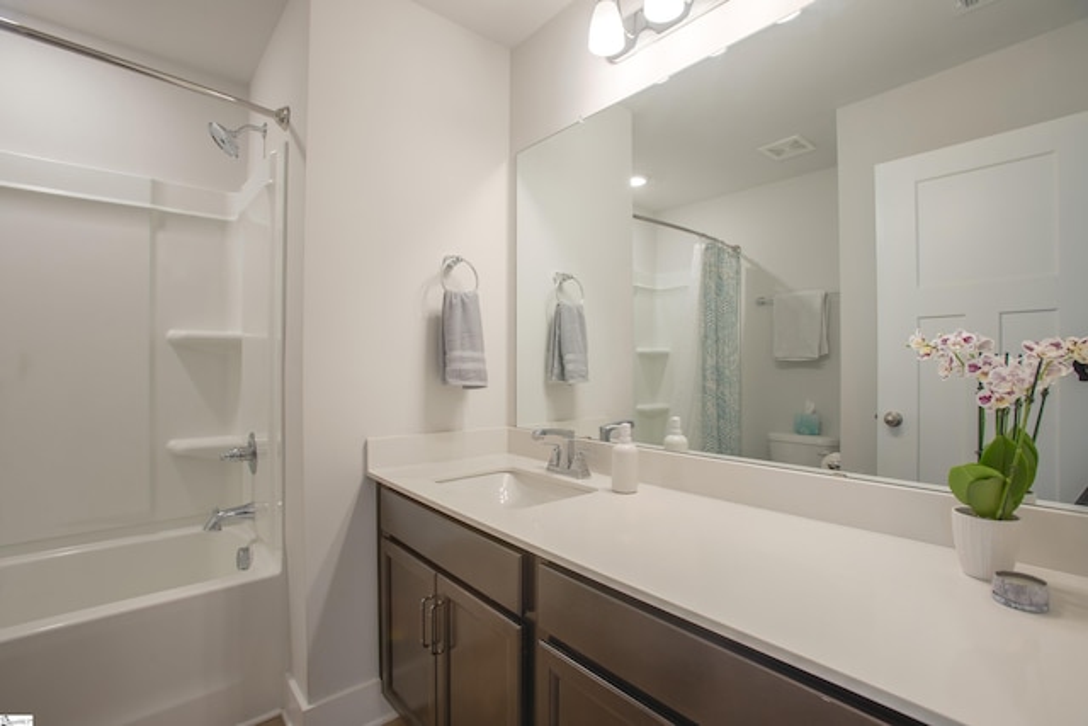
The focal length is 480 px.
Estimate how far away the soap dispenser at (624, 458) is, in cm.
137.8
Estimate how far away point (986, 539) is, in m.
0.796
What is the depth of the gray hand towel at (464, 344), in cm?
176.5
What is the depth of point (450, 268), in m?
1.848
